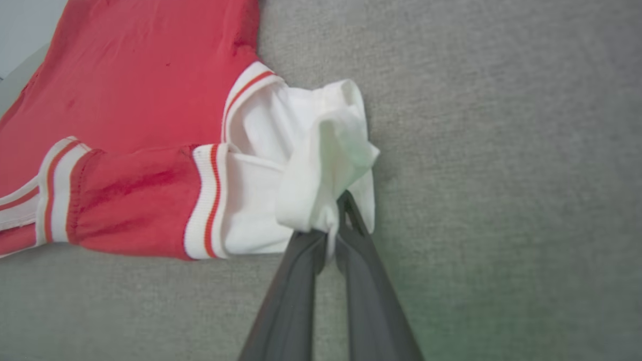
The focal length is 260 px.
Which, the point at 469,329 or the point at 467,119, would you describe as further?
the point at 467,119

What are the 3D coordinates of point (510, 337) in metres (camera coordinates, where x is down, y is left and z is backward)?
(0.054, -0.065, -0.085)

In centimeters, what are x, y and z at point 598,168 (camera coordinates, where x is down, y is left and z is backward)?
(-0.4, -10.2, -8.9)

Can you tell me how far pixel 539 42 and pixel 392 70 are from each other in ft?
0.20

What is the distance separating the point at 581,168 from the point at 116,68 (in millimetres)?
301

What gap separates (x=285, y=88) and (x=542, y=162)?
0.12 meters

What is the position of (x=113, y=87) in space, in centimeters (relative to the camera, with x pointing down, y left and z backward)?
(-7.3, 16.3, -20.5)

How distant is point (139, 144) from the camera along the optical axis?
0.18 metres

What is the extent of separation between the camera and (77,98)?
0.22 metres

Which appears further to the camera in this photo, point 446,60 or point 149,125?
point 149,125

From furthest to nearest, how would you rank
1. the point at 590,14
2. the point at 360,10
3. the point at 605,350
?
the point at 360,10
the point at 590,14
the point at 605,350

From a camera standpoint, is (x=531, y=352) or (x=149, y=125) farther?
(x=149, y=125)

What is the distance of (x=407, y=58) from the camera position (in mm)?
124

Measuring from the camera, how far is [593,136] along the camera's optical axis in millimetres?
92

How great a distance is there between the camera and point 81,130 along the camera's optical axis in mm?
204

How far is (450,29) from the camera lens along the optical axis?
0.395 feet

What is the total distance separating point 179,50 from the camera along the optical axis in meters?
0.19

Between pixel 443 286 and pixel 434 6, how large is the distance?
0.13 m

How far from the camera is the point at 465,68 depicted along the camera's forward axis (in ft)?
0.37

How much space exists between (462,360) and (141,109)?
23.5 cm

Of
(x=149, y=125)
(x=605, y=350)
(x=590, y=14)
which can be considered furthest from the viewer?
(x=149, y=125)

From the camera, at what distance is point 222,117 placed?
0.15 meters
